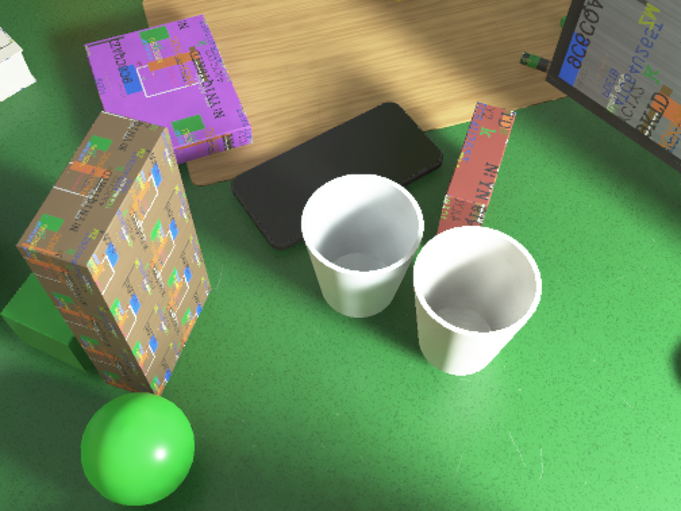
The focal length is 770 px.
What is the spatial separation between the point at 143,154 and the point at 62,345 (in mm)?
162

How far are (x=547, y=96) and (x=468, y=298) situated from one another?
218 mm

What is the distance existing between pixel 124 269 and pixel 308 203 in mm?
140

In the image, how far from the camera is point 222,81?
2.080ft

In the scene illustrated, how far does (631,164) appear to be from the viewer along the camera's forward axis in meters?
0.623

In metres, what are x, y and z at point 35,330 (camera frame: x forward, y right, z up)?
(0.492, -0.195, -0.048)

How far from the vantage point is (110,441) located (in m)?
0.432

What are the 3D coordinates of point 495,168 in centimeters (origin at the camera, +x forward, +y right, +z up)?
(52.4, 10.4, 5.8)

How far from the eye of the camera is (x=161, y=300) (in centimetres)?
46.8

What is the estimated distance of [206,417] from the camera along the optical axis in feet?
1.667

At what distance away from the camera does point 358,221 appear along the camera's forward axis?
1.789 ft

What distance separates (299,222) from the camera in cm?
57.8

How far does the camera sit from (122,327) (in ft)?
1.385

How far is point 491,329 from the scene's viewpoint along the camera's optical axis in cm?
53.9

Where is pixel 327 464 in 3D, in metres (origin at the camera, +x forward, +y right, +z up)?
(0.493, -0.008, -0.134)
